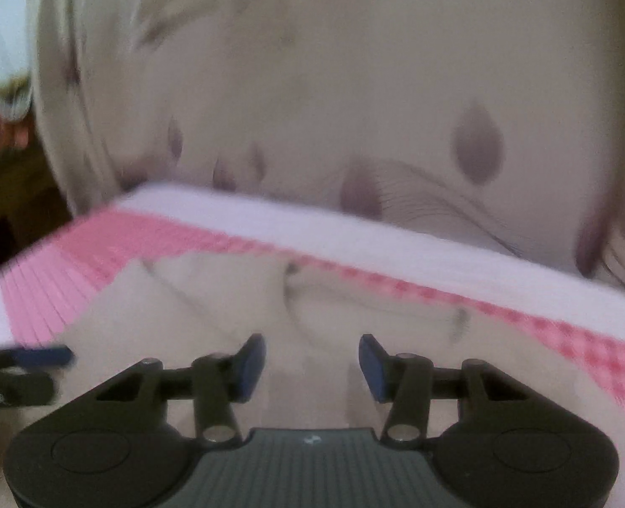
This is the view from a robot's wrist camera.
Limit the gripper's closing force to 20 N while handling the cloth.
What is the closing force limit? The closing force limit is 20 N.
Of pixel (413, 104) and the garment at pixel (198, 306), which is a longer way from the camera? pixel (413, 104)
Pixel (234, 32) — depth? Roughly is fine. approx. 34 centimetres
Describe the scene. A black gripper with two open fingers is in front of a crumpled beige cloth item, which lies on a pink and white surface. Behind it hangs pale fabric with dark leaf-like shapes. The image is somewhat blurry.
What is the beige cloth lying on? The beige cloth is lying on a pink and white checked sheet.
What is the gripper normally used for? It is used for grasping and moving objects.
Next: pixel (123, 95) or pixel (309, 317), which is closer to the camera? pixel (309, 317)
